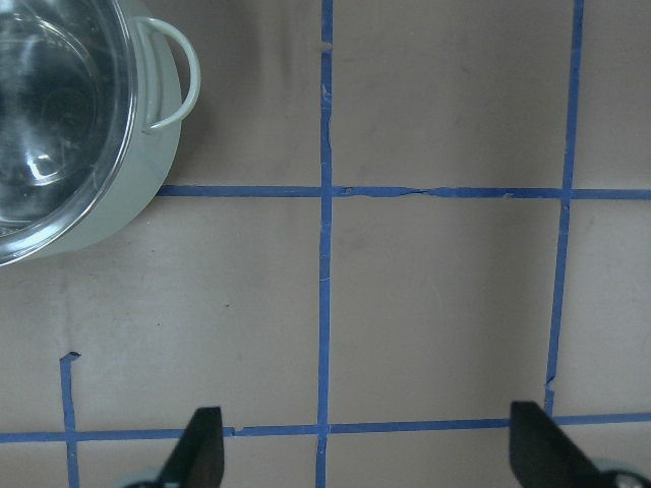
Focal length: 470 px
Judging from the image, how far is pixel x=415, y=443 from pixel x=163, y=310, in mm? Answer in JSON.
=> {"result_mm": 285}
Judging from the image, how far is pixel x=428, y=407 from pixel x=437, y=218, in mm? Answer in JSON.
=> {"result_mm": 192}
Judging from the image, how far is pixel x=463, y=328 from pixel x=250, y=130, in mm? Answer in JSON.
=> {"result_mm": 281}
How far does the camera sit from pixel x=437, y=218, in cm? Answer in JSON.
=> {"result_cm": 45.4}
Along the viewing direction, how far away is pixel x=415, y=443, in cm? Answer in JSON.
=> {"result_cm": 48.4}
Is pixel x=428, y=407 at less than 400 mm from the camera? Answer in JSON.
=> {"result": false}
